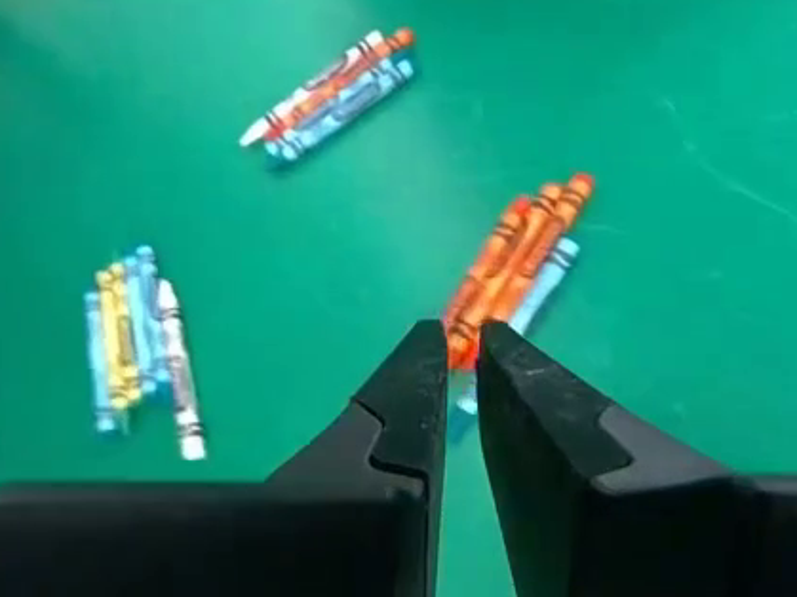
Operator: Looking at this wrist camera image, in which direction, left or right, would the orange crayon at x=503, y=238 have to be shifted to sit in line with the gripper?
Robot: Left
Operator: Tell me whether the orange crayon at x=503, y=238 is left or right of the pale blue crayon at x=105, y=415 in the image.
Robot: Right
Operator: Picture the gripper moving 80 millimetres forward the way it points: would its fingertips end up short of the orange crayon at x=503, y=238? Answer yes or no.
Robot: Yes
Operator: Going by the picture alone, is the pale blue crayon at x=105, y=415 up or down from the orange crayon at x=503, y=238? One word.
Robot: Down
Operator: gripper goes 100 millimetres forward, fingertips short of the pale blue crayon at x=105, y=415? Answer yes or no.
Robot: Yes
